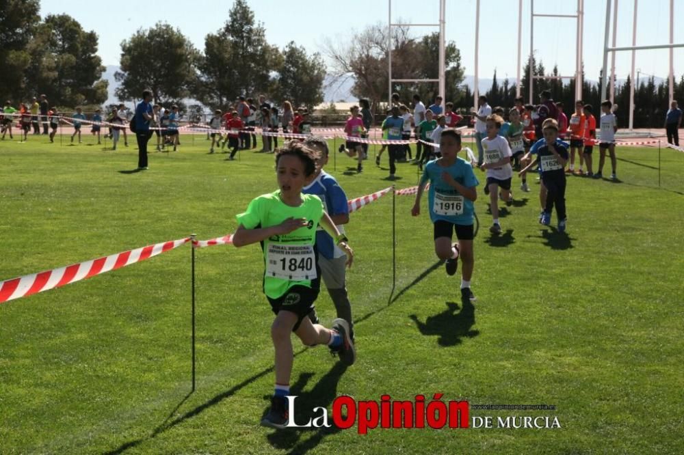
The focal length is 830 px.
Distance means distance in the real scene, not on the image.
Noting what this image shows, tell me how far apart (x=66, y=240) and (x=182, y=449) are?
841 cm

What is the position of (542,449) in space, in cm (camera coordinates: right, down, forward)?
(124, 138, 515)

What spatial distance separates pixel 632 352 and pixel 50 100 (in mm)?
78816

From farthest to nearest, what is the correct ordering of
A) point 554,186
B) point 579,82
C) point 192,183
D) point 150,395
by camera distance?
point 579,82 > point 192,183 > point 554,186 > point 150,395

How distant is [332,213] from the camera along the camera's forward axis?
7.00 metres

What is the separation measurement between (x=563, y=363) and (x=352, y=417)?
2129 millimetres

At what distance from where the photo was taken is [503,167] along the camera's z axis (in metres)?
14.5

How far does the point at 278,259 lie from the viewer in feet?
18.4

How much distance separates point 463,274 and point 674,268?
3.56 m

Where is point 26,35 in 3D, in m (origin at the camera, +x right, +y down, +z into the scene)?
(-25.42, -15.45, 66.94)

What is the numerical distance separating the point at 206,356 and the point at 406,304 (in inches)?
103

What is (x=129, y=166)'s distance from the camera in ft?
85.5

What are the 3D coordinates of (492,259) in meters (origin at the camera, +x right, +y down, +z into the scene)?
(2.11, 0.45, 11.62)

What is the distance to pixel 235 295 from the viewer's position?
9.29m

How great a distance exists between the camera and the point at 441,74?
4075 cm

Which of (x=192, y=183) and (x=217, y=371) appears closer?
(x=217, y=371)

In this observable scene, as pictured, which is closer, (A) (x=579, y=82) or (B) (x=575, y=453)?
(B) (x=575, y=453)

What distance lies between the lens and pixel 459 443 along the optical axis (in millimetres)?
5250

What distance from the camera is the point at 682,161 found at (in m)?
30.0

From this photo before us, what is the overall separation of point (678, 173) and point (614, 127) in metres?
2.82

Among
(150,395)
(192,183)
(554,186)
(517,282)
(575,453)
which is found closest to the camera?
(575,453)

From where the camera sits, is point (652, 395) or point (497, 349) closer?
point (652, 395)

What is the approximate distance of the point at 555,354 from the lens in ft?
23.3
